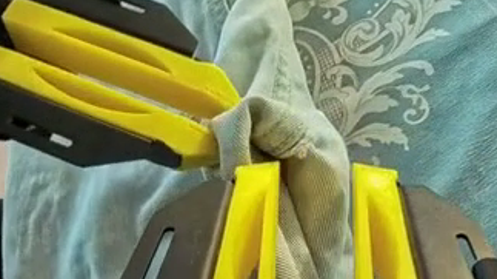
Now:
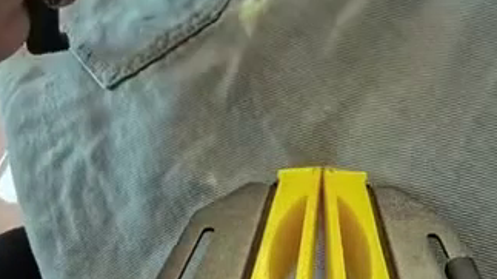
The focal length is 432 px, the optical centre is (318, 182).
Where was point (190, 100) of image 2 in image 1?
[127, 196]
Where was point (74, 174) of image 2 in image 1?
[42, 205]
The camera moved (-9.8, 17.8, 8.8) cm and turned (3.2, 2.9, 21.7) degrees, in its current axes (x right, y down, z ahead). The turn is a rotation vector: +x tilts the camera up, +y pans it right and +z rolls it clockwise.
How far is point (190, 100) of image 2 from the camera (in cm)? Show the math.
Match in image 1: (127, 196)
Lens distortion: too large to triangulate
Depth ≈ 32.7 cm
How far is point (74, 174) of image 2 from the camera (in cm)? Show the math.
Match in image 1: (42, 205)
Lens distortion: too large to triangulate
Depth ≈ 33.4 cm
